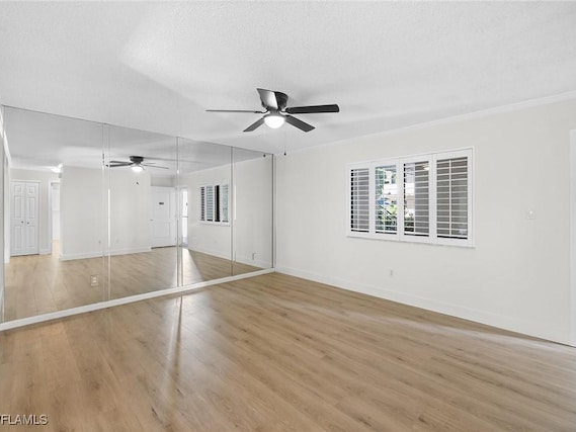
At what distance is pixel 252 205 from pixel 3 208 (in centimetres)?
354

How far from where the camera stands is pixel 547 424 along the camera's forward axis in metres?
1.79

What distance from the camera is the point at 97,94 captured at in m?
3.12

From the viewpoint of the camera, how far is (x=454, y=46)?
82.3 inches

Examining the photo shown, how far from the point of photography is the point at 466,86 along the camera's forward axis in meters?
2.75

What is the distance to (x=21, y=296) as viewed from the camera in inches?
147

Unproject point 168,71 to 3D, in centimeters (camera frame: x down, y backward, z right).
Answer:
(-125, -257, -103)

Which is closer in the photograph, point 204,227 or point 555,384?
point 555,384

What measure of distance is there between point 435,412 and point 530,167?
8.98 feet

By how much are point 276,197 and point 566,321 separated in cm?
483

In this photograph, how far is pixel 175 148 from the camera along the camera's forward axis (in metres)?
4.90

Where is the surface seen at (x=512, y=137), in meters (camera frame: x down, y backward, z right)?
(-0.89, -3.17, 2.55)

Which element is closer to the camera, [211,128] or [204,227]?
[211,128]

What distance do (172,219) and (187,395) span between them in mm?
3258

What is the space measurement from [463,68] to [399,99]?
2.47ft

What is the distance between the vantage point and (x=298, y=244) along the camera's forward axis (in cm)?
579

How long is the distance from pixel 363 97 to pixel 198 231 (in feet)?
12.0

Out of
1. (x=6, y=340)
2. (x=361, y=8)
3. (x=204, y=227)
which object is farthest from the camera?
(x=204, y=227)

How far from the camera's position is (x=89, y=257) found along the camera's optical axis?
4.25 m

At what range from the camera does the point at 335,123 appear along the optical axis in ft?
13.1

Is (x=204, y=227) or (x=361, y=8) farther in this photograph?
(x=204, y=227)

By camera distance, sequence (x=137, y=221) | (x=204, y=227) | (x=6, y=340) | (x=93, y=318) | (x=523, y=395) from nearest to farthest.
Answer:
(x=523, y=395) → (x=6, y=340) → (x=93, y=318) → (x=137, y=221) → (x=204, y=227)

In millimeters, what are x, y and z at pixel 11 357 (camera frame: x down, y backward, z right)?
(1296, -2784, -2520)
